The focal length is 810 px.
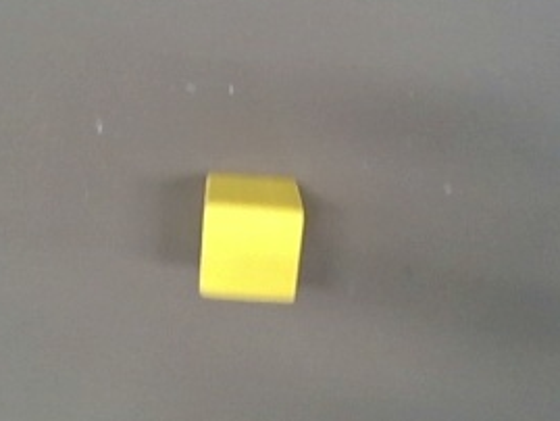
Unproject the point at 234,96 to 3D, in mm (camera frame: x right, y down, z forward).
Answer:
(-25, -61, 429)

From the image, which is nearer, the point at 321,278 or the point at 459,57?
the point at 459,57

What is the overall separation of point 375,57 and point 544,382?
0.740 ft

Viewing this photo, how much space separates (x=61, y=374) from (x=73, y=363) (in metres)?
0.011

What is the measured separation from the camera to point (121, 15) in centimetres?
41.0

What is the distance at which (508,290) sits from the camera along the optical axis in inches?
18.80

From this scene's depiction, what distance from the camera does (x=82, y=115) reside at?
1.404 feet

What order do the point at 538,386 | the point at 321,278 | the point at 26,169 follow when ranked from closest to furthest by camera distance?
the point at 26,169, the point at 321,278, the point at 538,386

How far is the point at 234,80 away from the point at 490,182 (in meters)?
0.152

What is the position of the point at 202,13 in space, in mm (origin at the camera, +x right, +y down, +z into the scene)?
(-40, -102, 411)

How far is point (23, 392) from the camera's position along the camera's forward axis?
19.29 inches

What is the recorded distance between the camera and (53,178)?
17.34 inches

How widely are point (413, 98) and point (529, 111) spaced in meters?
0.063

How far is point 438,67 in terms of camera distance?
16.83 inches

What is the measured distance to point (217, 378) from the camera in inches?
19.35

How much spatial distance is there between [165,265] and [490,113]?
19.8cm

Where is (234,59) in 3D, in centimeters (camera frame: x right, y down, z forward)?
(-2.5, -8.0, 42.1)

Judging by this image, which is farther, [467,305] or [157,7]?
[467,305]

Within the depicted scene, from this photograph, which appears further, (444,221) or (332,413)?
(332,413)

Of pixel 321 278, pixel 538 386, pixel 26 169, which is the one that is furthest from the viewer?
pixel 538 386

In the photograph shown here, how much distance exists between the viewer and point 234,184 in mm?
427

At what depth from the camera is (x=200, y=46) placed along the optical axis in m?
0.418

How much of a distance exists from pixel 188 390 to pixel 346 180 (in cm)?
16.3
